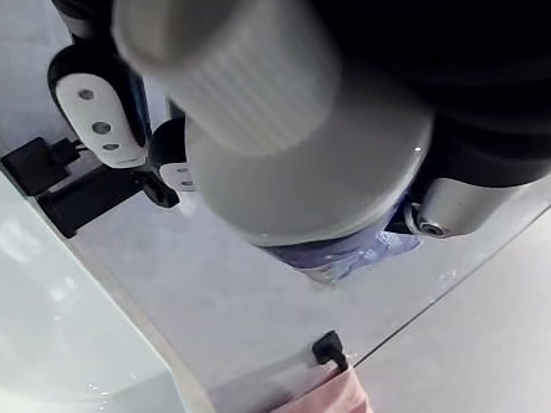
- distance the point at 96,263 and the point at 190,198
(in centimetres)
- Around 12.9 centimetres.
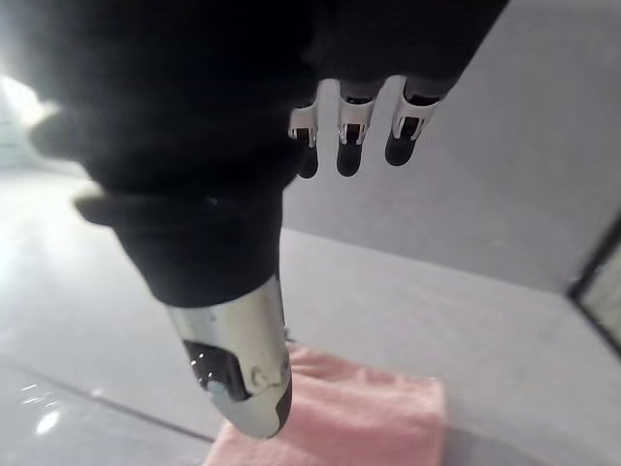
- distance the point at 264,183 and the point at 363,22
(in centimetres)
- Around 3.6 centimetres.
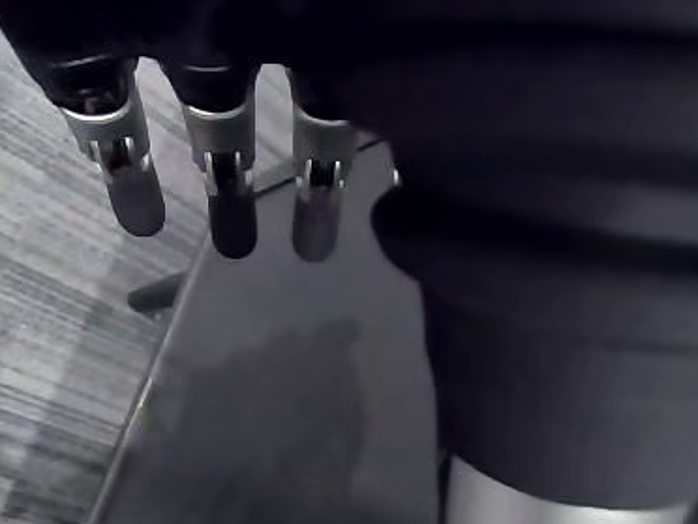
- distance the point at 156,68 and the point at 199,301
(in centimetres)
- Around 40.8 centimetres.
